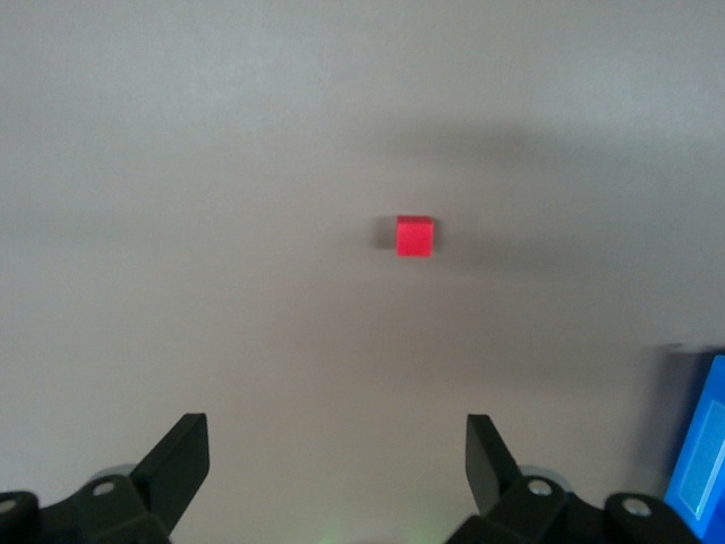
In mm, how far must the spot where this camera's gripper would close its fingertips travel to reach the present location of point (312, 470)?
478

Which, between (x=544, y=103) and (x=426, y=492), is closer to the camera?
(x=544, y=103)

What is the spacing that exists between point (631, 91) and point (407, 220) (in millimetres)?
242

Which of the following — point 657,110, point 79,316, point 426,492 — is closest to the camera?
point 657,110

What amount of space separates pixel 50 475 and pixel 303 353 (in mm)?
420

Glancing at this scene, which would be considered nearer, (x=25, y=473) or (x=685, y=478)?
(x=685, y=478)

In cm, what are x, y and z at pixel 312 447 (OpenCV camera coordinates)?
(-7.1, 22.5, 57.8)

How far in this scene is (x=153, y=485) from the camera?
115 mm

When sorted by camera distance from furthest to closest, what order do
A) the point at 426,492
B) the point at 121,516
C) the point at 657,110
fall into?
the point at 426,492, the point at 657,110, the point at 121,516

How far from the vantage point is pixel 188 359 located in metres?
0.535

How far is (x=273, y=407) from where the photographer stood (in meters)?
0.557

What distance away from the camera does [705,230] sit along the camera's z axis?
457mm

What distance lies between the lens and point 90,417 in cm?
57.0

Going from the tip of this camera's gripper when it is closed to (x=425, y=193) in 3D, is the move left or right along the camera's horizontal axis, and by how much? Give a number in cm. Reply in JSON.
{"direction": "right", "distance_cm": 7.2}

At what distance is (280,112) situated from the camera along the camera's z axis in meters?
0.428

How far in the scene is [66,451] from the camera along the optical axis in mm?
593

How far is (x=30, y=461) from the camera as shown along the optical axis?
0.601 metres

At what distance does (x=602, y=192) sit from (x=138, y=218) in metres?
0.488

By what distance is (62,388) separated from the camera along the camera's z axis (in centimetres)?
55.4

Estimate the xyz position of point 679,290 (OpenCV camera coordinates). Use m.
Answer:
(0.348, 0.015, 0.484)

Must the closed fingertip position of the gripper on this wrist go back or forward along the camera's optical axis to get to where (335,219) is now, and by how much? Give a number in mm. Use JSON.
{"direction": "forward", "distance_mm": 305}

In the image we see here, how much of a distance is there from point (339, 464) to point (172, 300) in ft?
0.993

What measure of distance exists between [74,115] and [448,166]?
1.230ft

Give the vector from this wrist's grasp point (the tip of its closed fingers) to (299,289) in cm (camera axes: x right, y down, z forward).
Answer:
(-6.5, -4.8, 33.3)

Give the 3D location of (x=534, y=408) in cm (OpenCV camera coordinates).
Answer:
(21.0, 16.5, 54.7)

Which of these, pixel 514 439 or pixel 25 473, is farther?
pixel 25 473

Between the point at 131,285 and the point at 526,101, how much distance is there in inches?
18.30
